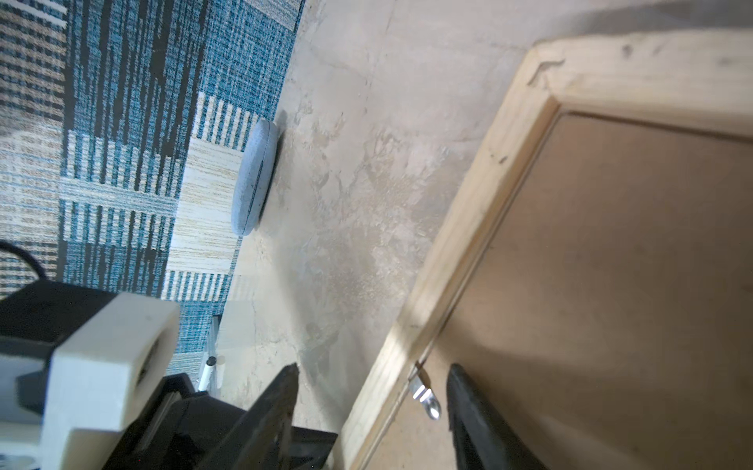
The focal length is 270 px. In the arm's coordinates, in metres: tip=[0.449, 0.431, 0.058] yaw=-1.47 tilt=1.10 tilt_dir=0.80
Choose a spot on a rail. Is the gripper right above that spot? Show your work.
Rail: at (469, 227)
Going straight down, the gripper lands at: (429, 371)
Gap right in the picture ≈ 0.030 m
Gap up in the picture ≈ 0.051 m
Picture right, in the arm's axes = (cos(yaw), sin(yaw)) = (cos(-1.47), sin(-1.47)) = (0.101, -0.995)
Picture up, in the arm's axes = (-sin(yaw), cos(yaw)) = (0.995, 0.101)
Move = gap right * picture right + gap up * picture up = 0.030 * (0.101, -0.995) + 0.051 * (0.995, 0.101) = (0.054, -0.025) m
Target = tip + move = (0.449, 0.431) + (0.054, -0.025) = (0.503, 0.406) m
Distance to move = sqrt(0.054^2 + (-0.025)^2) = 0.060 m
Lined up (within 0.02 m)? 0.060 >= 0.02, so no
